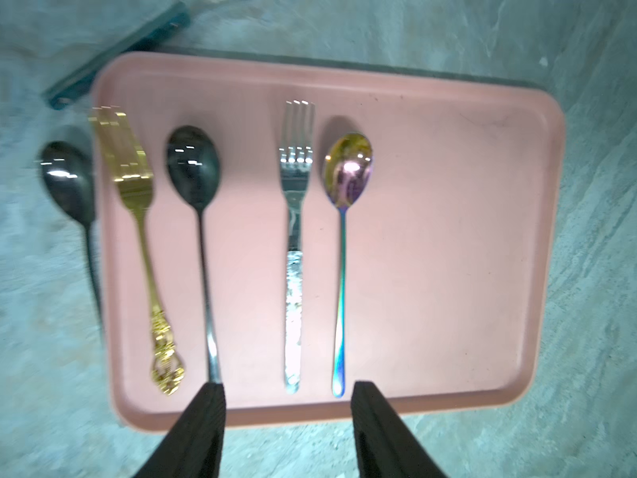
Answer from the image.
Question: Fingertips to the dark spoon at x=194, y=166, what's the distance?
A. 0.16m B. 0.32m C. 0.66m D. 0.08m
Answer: A. 0.16m

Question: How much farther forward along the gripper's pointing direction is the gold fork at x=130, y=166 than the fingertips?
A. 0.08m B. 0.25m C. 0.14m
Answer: C. 0.14m

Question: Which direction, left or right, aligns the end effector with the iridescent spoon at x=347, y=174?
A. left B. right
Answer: B. right

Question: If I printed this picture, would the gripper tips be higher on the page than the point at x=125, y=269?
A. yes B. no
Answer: B. no

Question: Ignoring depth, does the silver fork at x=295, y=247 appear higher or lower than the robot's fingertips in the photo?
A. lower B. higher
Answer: B. higher

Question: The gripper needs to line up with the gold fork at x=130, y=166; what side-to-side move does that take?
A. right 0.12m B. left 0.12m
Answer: B. left 0.12m

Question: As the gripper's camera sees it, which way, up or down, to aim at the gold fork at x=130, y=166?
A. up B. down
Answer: A. up

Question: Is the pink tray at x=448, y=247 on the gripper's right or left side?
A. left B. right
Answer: B. right

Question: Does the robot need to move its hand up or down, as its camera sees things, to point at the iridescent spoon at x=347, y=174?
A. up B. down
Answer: A. up

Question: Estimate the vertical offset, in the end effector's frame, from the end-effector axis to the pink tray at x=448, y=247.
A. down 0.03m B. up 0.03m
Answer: A. down 0.03m

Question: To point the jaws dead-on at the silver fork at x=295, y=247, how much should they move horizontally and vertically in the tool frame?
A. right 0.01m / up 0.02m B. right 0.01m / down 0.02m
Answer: B. right 0.01m / down 0.02m

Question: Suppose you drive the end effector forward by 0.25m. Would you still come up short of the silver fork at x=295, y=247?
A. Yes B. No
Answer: B. No

